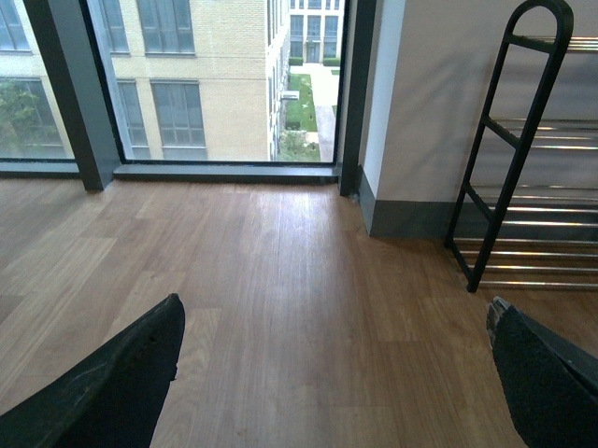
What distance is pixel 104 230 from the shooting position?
107.9cm

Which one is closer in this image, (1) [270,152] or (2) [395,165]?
(2) [395,165]

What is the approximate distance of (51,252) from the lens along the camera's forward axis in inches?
38.70

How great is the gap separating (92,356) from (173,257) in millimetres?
935

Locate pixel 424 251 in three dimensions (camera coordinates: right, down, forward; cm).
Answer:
(33.2, 5.9, 98.3)

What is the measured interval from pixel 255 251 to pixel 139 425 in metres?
0.913

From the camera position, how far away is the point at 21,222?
1.112m

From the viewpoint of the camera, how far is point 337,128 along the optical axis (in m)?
1.257

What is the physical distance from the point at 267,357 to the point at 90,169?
0.956 m

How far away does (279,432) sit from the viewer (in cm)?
58.0

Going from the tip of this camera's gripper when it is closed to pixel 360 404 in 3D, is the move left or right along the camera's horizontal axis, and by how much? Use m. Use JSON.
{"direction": "right", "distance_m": 0.094}

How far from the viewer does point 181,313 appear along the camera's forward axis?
10.0 cm

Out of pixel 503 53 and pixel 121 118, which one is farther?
pixel 121 118

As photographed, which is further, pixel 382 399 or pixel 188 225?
pixel 188 225

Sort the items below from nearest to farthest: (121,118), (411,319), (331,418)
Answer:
1. (331,418)
2. (411,319)
3. (121,118)

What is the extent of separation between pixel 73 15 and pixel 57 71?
0.165 metres

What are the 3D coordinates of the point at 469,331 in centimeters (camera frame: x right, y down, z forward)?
(34.6, 20.8, 75.2)

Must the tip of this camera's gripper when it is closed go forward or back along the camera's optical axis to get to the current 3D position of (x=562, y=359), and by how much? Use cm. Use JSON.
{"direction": "back", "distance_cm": 2.8}

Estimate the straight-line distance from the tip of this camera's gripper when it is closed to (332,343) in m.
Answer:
0.657

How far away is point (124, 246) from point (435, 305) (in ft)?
2.631

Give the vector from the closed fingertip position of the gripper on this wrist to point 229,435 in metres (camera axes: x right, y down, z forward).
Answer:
(-0.117, 0.300, 0.474)

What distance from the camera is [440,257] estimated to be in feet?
3.148

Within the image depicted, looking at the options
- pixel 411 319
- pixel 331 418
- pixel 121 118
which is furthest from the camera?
pixel 121 118

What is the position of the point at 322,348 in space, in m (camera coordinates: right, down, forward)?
(0.046, 0.229, 0.713)

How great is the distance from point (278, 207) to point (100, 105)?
686 mm

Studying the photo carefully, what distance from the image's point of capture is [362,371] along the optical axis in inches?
26.48

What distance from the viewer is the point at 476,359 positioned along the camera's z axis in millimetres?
693
